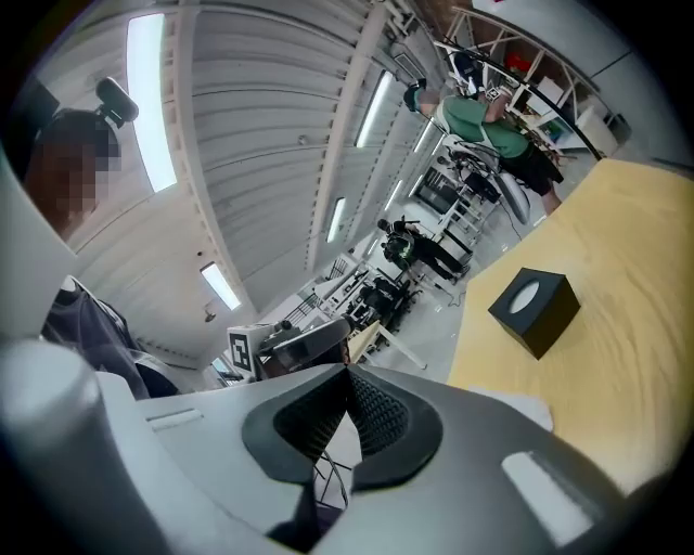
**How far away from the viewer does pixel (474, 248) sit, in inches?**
100.5 in

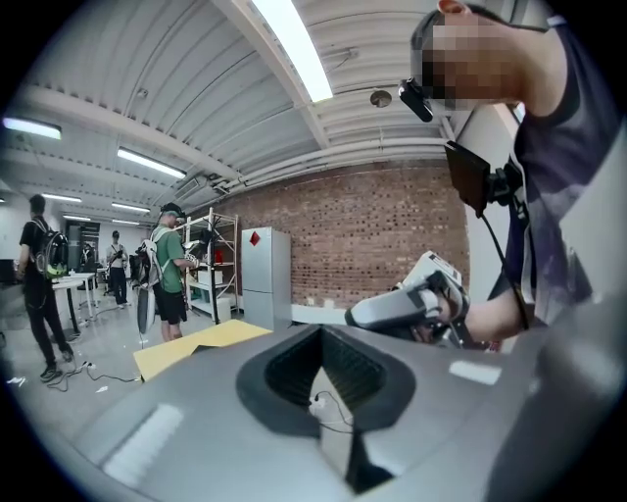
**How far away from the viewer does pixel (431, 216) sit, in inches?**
65.7 in

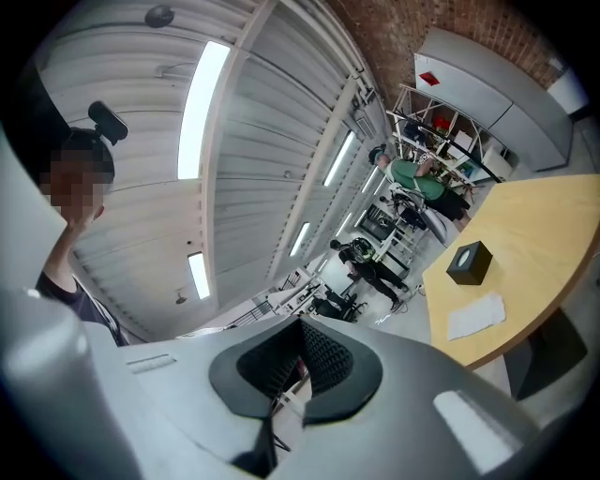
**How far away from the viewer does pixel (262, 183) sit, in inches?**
84.7 in

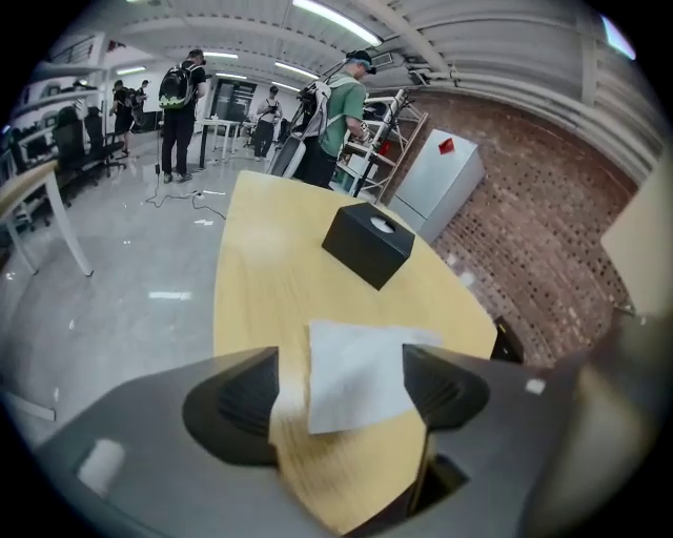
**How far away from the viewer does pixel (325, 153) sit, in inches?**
41.0 in

